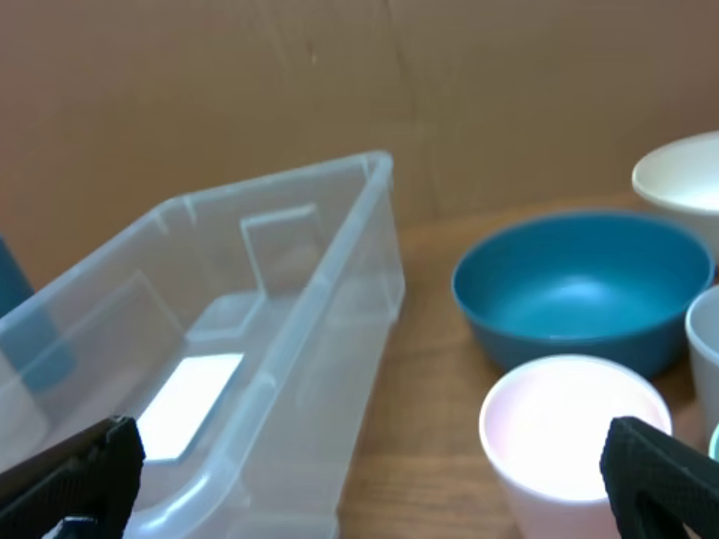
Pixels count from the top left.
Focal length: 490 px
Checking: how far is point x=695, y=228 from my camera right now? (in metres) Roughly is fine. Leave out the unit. 0.36
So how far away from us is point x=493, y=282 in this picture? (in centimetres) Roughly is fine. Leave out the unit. 40
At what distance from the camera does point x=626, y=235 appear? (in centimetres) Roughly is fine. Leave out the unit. 38
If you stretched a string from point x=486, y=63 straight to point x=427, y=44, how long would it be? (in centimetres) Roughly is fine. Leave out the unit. 7
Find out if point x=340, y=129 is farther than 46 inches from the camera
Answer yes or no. No.
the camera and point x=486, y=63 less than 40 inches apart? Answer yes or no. Yes.
